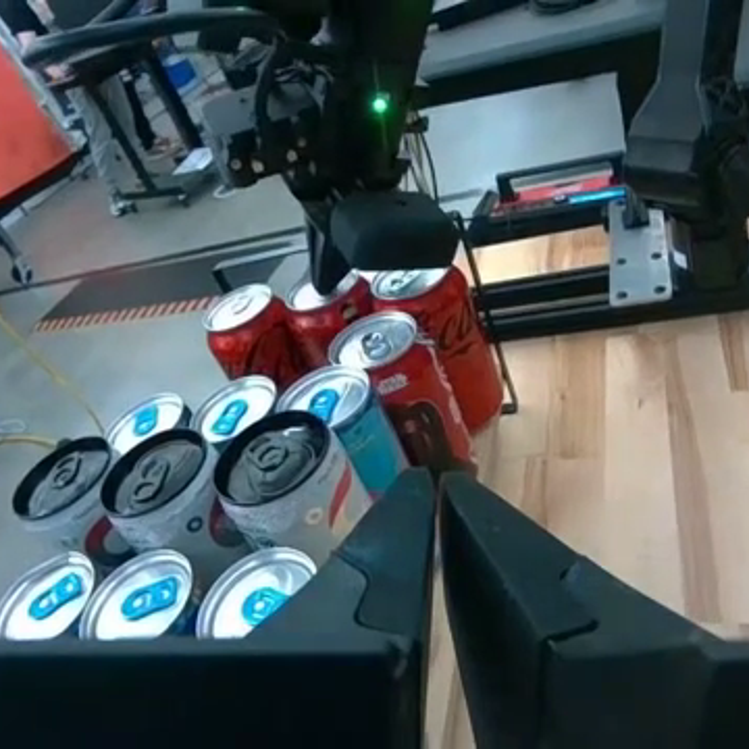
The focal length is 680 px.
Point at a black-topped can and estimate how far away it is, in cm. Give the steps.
Pixel: (157, 492)
Edges: (132, 544), (211, 485)
Size in the image = sqrt((211 - 132)^2 + (544 - 485)^2) = 99 px
Real size: about 4.3 cm
Distance = focal length * real size / size in the image = 680 * 4.3 / 99 = 29.5 cm
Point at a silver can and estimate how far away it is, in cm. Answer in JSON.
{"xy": [42, 604], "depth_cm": 29.7}
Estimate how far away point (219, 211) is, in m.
3.866
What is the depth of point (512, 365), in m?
0.594
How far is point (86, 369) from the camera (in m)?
2.886
